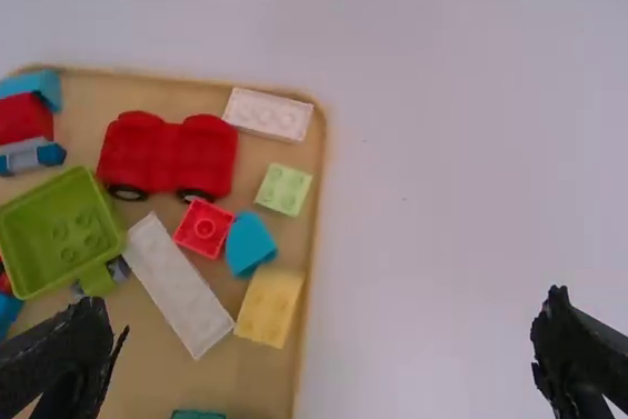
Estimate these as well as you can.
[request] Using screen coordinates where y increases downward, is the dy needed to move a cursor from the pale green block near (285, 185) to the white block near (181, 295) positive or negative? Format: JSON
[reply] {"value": "positive"}
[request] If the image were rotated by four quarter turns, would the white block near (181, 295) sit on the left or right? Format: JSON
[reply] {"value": "left"}
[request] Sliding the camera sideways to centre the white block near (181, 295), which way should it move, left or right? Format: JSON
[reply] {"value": "left"}
